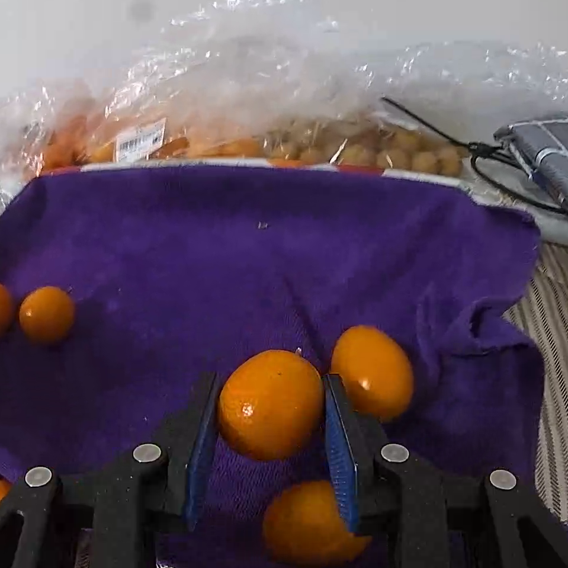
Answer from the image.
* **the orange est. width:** 1.2 in
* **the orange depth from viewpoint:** 3.8 in
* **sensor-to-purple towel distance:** 8.8 in
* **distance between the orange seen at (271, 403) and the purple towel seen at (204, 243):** 5.7 in
